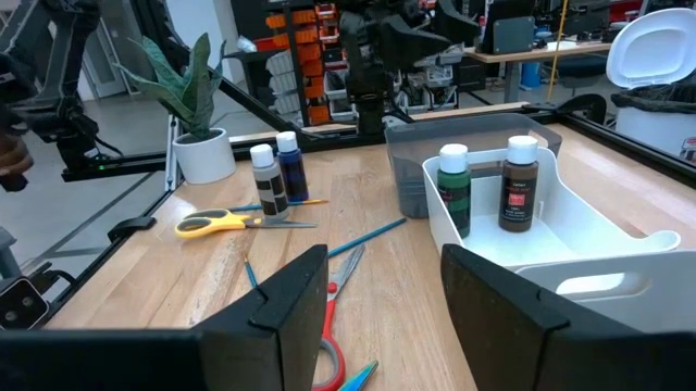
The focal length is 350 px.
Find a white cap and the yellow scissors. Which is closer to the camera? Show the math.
White cap: at (452, 152), depth ≈ 34.8 cm
Yellow scissors: at (207, 222), depth ≈ 46.3 cm
Compare the depths: 34.8 < 46.3
Closer: white cap
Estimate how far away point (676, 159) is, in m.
0.460
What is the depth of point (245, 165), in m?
0.678
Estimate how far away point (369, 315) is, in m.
0.303
